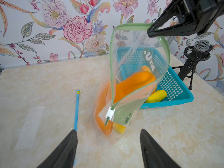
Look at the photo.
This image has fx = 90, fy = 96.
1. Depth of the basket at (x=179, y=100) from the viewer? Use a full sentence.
The z-distance from the camera to the basket at (x=179, y=100) is 35.1 cm.
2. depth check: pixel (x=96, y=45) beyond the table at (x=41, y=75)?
yes
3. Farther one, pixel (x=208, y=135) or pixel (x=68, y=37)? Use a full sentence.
Measured from the camera, the farther of pixel (x=208, y=135) and pixel (x=68, y=37) is pixel (x=68, y=37).
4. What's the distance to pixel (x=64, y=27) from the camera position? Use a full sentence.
From the viewpoint of this photo, pixel (x=64, y=27) is 46.4 cm away.
